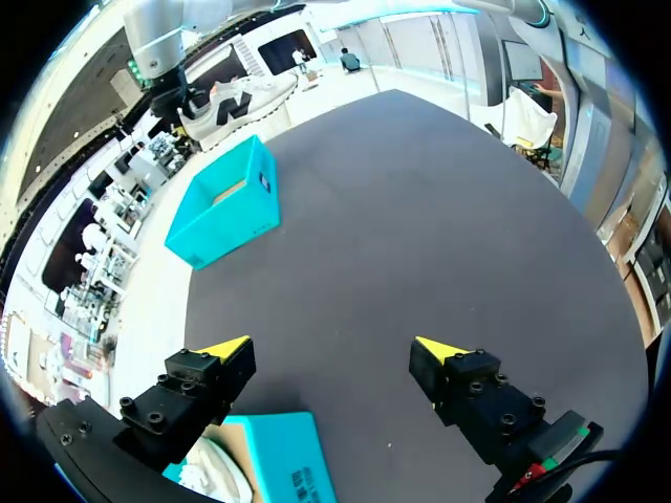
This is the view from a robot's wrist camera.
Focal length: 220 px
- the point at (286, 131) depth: 90.5 centimeters
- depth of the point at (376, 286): 35.0 centimeters
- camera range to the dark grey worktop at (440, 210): 38.1 centimeters
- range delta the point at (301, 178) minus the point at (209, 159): -361.0 centimeters
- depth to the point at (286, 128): 323.0 centimeters
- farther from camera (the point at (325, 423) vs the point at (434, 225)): The point at (434, 225)
